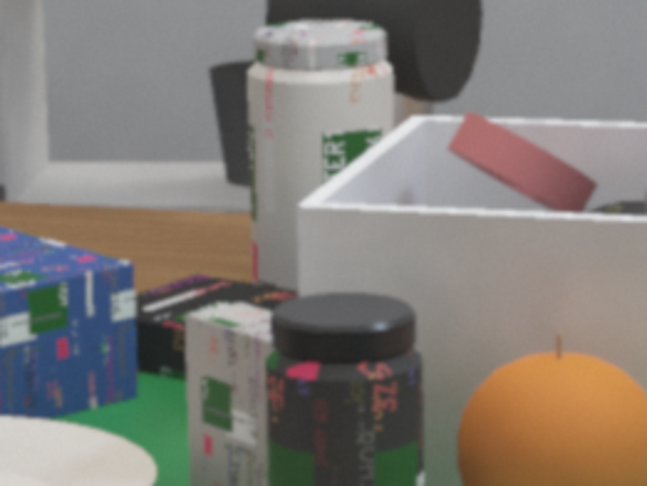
Need depth of the jar seen at 345,435 from the camera. Give it in meters. Number only.
Answer: 1.14
Between the surface at 378,338 and the surface at 420,75, which is further from where the shot was taken?
Answer: surface at 420,75
Compute the depth of the surface at 259,58 in camera coordinates. Give it in meters. Number only.
Answer: 1.49
What is the distance between the surface at 378,338 and the jar seen at 345,435, measured point to point (meters)? Number only.
Answer: 0.04
What's the distance to the surface at 531,333 from the camera position (meters)? Number only.
Answer: 1.23
